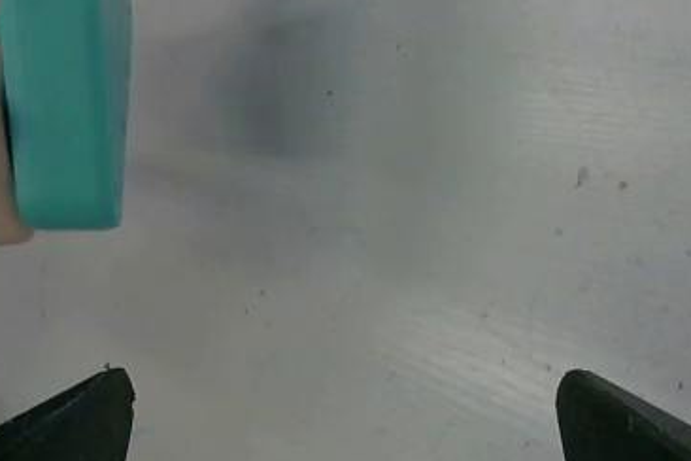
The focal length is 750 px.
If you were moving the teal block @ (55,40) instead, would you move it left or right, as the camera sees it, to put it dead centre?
right
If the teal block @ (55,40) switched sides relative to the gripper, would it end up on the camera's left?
no
